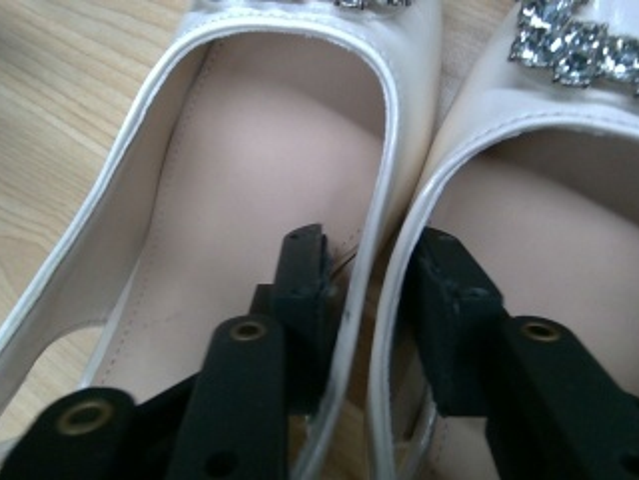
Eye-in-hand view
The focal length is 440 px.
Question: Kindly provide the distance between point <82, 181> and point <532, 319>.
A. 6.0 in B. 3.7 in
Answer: A.

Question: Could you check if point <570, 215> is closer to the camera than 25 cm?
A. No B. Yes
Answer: B.

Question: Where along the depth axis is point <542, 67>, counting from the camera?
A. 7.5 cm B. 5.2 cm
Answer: A.

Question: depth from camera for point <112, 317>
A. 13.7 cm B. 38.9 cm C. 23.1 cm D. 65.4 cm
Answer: A.

